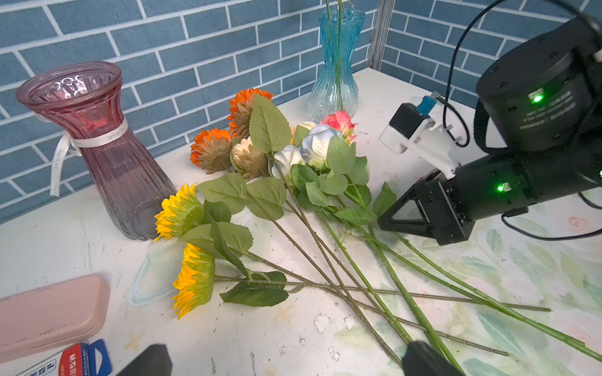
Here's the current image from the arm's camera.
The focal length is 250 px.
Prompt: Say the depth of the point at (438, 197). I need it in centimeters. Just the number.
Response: 26.9

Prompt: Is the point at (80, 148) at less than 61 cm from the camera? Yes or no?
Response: yes

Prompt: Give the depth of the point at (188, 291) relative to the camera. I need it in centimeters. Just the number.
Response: 26.4

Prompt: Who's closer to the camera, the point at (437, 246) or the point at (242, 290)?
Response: point at (242, 290)

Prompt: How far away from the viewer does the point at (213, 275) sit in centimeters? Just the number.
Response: 30.1

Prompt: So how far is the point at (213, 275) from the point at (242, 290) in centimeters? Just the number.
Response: 4.2

